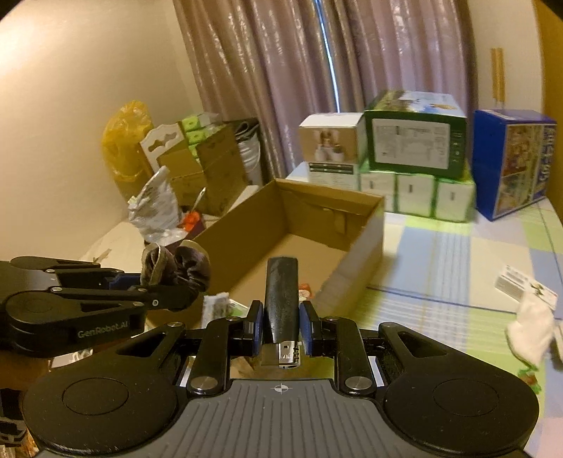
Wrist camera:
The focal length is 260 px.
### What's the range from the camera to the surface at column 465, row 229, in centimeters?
~45.0 centimeters

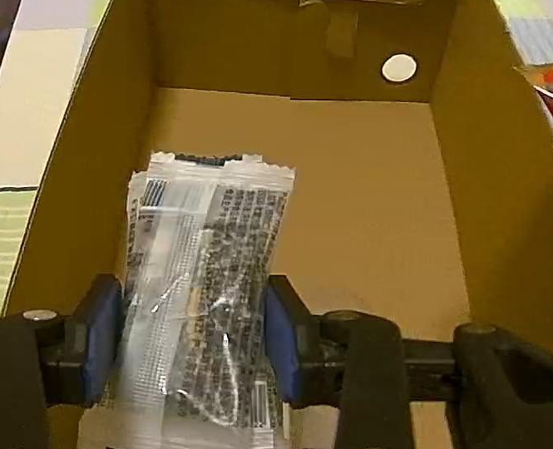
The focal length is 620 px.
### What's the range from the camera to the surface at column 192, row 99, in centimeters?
~44.2 centimeters

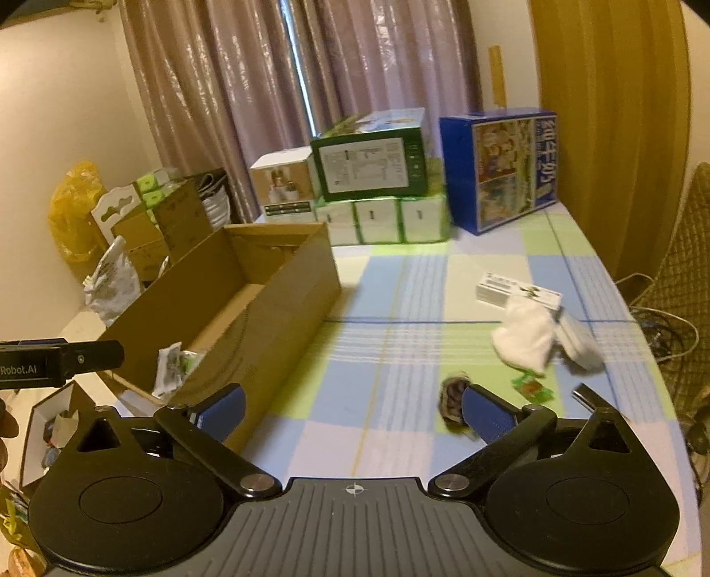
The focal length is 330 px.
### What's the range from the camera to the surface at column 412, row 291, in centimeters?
~52.6 centimeters

